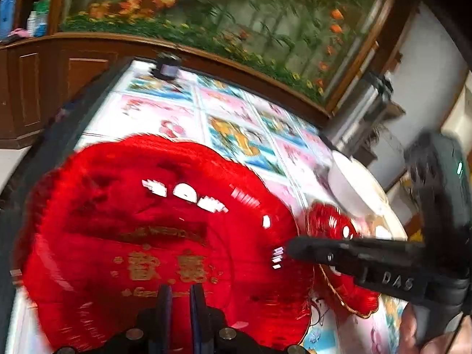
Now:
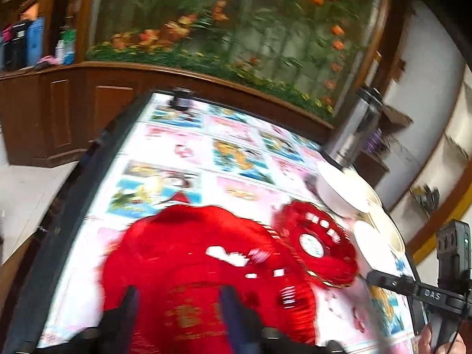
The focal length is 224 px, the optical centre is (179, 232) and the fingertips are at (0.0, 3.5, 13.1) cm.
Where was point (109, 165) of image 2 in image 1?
[76, 140]
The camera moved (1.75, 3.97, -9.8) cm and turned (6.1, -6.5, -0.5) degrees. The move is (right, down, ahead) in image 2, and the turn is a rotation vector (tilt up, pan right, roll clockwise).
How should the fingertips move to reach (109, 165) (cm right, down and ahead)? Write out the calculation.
Same point in image 1: (76, 140)
Lens distortion: too large to triangulate
Depth by eye ≈ 33.0 cm
Right of the camera ≈ -11.1 cm
Down from the camera ≈ -10.6 cm
Offset = (right, down, depth) − fingertips = (-11.1, -10.6, 33.0) − (0.0, 3.5, 13.1) = (-11.1, -14.1, 19.9) cm
Would closing now pinch that exact spot? no
